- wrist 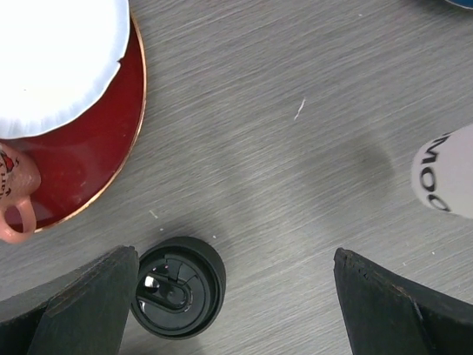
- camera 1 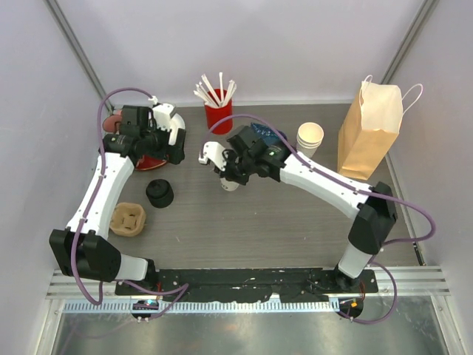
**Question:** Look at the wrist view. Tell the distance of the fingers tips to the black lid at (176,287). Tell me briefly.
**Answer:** Around 6.5 in to the black lid at (176,287).

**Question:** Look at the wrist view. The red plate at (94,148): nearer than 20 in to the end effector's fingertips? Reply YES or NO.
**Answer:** YES

